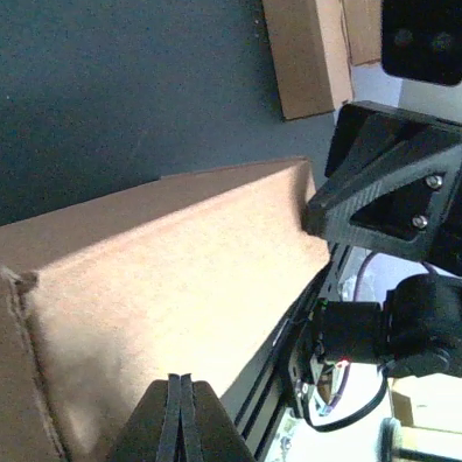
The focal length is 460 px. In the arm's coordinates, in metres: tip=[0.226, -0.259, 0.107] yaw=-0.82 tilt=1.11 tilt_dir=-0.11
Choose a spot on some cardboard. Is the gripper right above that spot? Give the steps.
Cardboard: at (0, 352)
Going straight down, the gripper lands at: (135, 397)
Offset right in the image ≈ -0.027 m
Offset up in the image ≈ 0.010 m
Image right, in the arm's axes = (cos(yaw), sin(yaw)) = (cos(-0.82), sin(-0.82)) = (0.682, -0.731)
Image up, in the arm's axes = (-sin(yaw), cos(yaw)) = (0.731, 0.682)
Move = offset right * image right + offset up * image up = -0.027 * (0.682, -0.731) + 0.010 * (0.731, 0.682) = (-0.011, 0.027) m
New position = tip + move = (0.226, -0.259) + (-0.011, 0.027) = (0.215, -0.232) m
Length of the move = sqrt((-0.011)^2 + 0.027^2) = 0.029 m
Lined up (within 0.02 m)? 0.029 >= 0.02, so no
